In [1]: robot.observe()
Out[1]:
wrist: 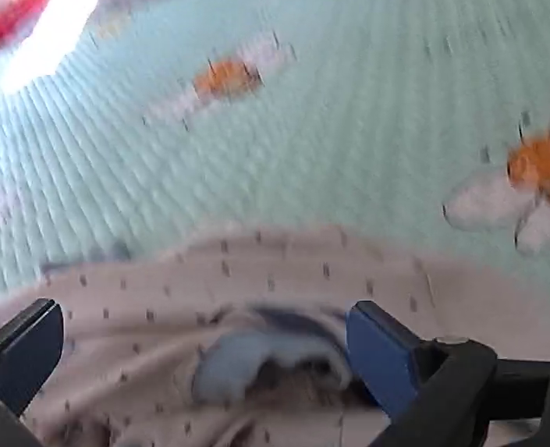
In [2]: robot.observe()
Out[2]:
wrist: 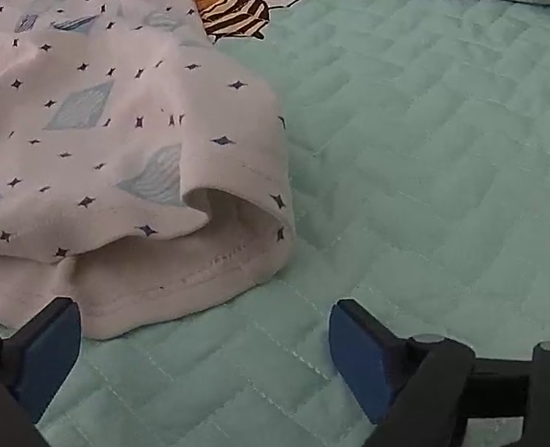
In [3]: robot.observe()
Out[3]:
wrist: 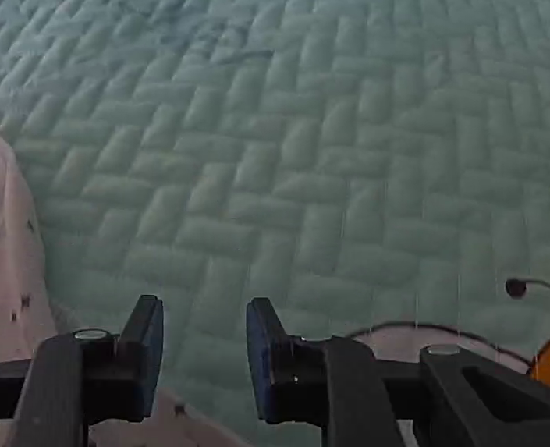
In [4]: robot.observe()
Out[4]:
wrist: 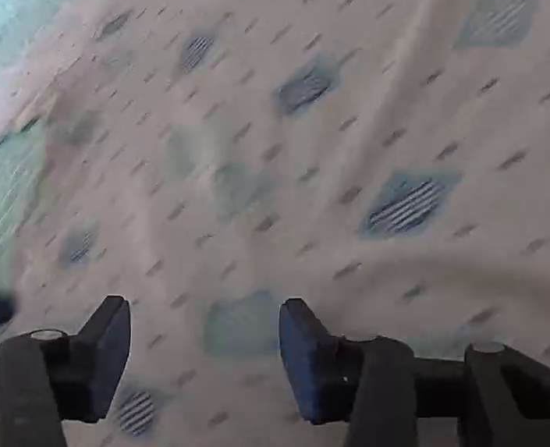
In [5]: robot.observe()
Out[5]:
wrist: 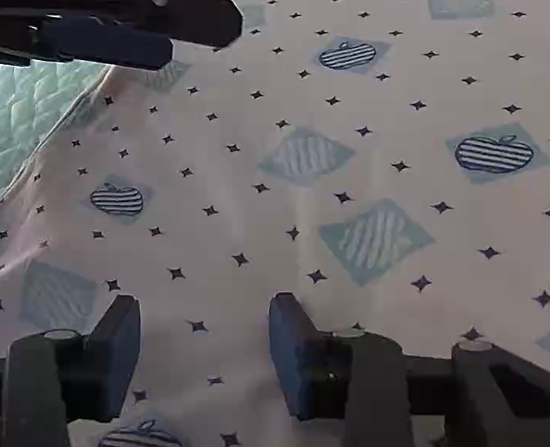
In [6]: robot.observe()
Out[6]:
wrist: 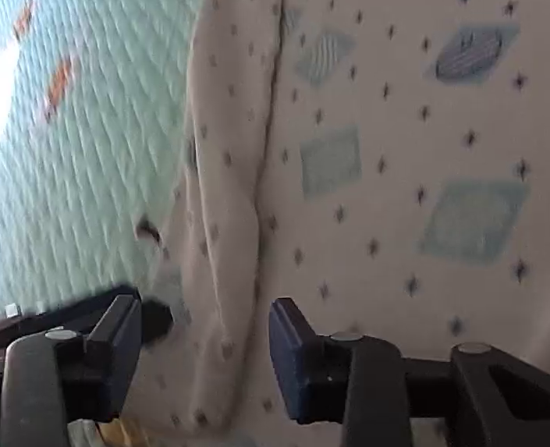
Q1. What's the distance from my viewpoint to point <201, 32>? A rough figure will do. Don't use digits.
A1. Thirty-three centimetres

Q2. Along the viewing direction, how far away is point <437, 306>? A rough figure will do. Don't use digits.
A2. Seventeen centimetres

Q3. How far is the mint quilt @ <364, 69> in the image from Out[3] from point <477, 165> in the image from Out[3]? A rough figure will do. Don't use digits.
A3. Eight centimetres

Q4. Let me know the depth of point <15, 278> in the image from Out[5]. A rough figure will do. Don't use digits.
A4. Twenty centimetres

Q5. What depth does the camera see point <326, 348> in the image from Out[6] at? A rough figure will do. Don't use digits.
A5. Eleven centimetres

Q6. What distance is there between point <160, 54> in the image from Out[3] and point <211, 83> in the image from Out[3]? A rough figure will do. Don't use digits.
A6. Four centimetres

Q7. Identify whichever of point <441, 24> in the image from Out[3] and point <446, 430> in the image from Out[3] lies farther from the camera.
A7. Point <441, 24> in the image from Out[3]

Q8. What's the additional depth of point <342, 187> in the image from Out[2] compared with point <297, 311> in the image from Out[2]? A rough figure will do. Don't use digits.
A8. Three centimetres

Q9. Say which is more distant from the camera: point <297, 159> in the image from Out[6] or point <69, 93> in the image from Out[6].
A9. Point <69, 93> in the image from Out[6]

